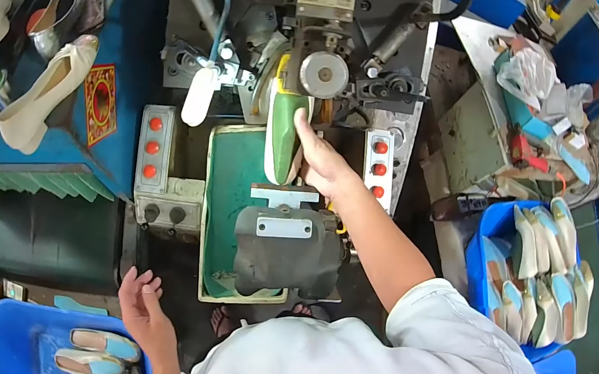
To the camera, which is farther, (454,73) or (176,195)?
(454,73)

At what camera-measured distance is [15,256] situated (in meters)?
0.73

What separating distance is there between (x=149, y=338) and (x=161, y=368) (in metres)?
0.05

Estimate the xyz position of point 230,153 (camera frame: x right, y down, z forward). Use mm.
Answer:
(-162, -79, 752)

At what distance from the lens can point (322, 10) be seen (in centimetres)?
27.6

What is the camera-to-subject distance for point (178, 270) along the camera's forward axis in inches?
47.15

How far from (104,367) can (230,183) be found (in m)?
0.63

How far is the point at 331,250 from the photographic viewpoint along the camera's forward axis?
0.53 meters

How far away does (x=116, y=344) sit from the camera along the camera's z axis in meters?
0.72

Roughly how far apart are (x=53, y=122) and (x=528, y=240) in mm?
1221

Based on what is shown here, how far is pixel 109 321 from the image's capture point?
69.5cm

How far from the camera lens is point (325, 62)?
30.4 cm

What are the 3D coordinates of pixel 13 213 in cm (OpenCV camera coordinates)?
(-91.0, 9.9, 73.0)

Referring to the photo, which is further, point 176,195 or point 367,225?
point 176,195

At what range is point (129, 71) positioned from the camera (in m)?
0.69

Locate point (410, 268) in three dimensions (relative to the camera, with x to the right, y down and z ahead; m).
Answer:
(0.168, 0.123, 0.458)

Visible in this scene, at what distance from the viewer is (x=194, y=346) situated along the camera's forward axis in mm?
1266

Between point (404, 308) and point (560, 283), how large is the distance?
2.525 ft

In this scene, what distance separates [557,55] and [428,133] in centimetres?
125.4

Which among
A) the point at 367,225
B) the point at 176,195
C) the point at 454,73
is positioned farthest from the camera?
the point at 454,73

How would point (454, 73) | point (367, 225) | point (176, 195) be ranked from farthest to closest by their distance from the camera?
1. point (454, 73)
2. point (176, 195)
3. point (367, 225)

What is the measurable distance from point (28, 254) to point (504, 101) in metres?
1.59
